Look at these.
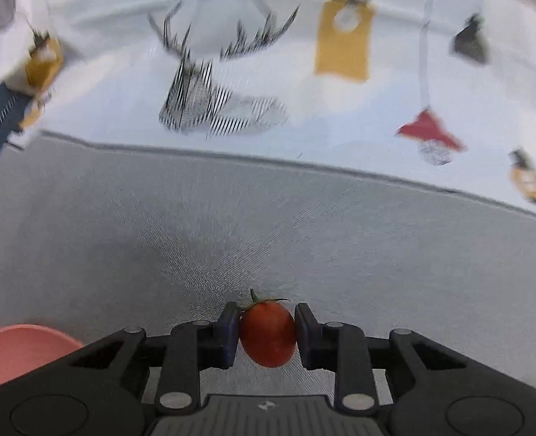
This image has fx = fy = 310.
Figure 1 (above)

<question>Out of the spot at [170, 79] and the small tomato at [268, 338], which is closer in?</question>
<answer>That would be the small tomato at [268, 338].</answer>
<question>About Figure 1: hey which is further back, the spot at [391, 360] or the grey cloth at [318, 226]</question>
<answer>The grey cloth at [318, 226] is more distant.</answer>
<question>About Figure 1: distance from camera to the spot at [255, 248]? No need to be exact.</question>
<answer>Somewhere near 0.22 m.</answer>
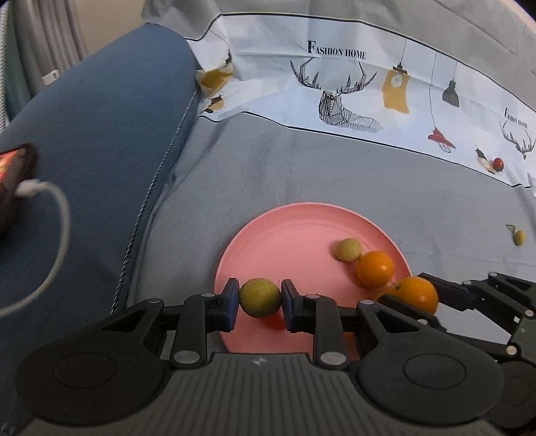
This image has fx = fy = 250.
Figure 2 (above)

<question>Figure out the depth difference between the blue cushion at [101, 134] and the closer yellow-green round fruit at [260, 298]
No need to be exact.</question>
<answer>Something like 0.04 m.</answer>
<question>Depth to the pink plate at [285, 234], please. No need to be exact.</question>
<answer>Roughly 0.26 m.</answer>
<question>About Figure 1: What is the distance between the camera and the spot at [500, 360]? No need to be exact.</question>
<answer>That's 0.17 m.</answer>
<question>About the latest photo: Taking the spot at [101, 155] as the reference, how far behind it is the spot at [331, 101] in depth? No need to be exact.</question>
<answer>Around 0.25 m deeper.</answer>
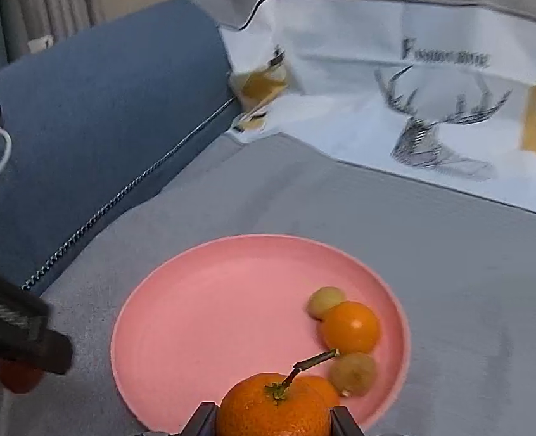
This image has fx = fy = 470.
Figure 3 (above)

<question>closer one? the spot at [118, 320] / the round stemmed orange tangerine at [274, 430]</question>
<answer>The round stemmed orange tangerine at [274, 430] is closest.</answer>
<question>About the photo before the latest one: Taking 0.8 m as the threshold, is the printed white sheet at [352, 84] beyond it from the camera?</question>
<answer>no</answer>
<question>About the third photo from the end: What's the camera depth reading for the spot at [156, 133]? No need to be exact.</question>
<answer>Looks like 0.27 m.</answer>
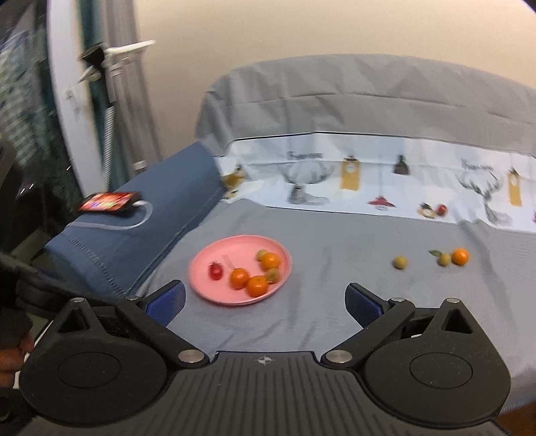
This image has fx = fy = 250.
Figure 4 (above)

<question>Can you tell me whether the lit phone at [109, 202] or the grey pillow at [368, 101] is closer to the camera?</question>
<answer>the lit phone</answer>
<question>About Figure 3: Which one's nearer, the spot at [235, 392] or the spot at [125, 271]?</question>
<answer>The spot at [235, 392] is closer.</answer>
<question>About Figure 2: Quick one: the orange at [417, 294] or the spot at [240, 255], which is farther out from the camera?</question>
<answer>I'd go with the spot at [240, 255].</answer>
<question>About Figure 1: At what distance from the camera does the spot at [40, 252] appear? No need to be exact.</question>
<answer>0.21 m from the camera.</answer>
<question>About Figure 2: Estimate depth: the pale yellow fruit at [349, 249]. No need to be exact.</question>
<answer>Around 0.24 m.</answer>
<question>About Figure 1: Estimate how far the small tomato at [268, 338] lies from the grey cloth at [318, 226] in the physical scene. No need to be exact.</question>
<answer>Best guess: 0.12 m.</answer>
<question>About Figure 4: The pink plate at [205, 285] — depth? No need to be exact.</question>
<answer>Roughly 0.46 m from the viewpoint.</answer>
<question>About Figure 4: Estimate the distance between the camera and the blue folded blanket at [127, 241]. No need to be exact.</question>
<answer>Somewhere near 0.43 m.</answer>
